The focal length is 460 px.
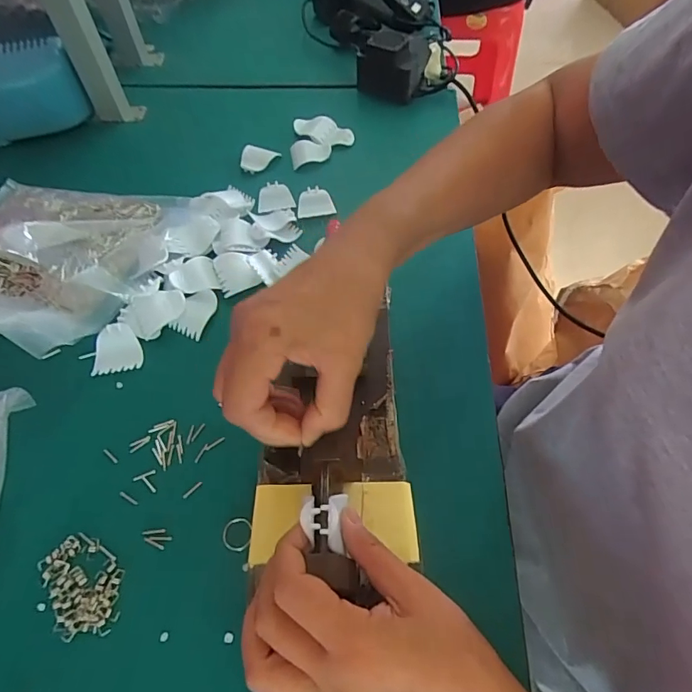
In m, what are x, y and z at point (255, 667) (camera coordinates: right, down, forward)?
(-0.047, 0.166, 0.238)

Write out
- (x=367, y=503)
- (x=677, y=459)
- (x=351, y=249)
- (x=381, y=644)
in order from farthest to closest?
(x=367, y=503), (x=351, y=249), (x=381, y=644), (x=677, y=459)

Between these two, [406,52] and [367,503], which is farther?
[406,52]

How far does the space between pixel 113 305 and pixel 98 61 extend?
12.74 inches

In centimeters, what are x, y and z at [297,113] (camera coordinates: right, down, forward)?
(-6.4, -30.5, 60.4)

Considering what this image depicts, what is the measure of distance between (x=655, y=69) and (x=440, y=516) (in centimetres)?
35.6

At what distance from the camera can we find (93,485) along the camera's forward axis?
1.104 ft

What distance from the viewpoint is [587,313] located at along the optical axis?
65.3 cm

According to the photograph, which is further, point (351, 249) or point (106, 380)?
point (106, 380)

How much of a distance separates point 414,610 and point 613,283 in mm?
427

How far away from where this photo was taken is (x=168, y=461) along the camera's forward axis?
0.343 meters

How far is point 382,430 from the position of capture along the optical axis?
0.343m

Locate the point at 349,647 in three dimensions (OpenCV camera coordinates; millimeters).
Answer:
(2, 141, 216)

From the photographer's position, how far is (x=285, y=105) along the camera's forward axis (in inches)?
23.68

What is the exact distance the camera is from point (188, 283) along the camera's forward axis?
1.361ft

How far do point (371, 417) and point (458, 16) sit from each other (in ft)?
4.515

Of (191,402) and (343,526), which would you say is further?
(191,402)

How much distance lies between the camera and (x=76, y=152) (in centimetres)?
60.0

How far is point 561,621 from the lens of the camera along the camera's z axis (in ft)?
1.078

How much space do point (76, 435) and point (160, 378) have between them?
7.4 centimetres

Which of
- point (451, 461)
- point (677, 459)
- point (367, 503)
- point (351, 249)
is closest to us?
point (677, 459)

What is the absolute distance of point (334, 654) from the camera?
0.720 feet

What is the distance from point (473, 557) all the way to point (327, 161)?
16.95 inches
